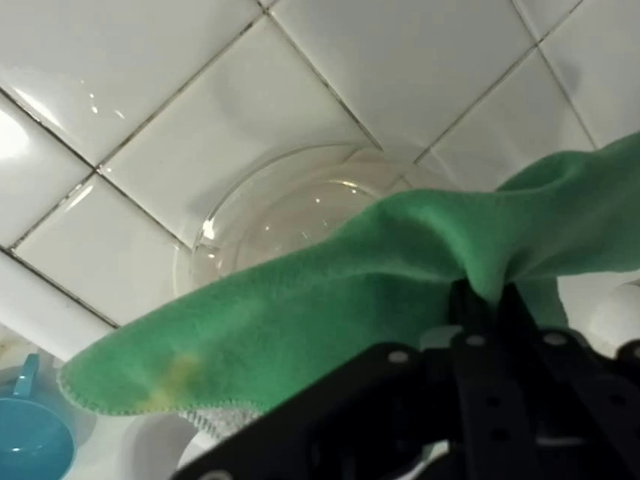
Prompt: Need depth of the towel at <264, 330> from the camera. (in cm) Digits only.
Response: 16.2

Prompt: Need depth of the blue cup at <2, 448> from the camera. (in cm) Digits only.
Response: 49.3

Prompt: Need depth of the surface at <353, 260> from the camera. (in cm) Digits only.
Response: 16.1

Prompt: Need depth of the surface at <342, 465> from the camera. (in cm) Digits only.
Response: 10.2

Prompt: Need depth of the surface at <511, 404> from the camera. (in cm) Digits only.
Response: 9.3

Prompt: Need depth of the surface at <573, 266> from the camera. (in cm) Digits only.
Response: 15.4

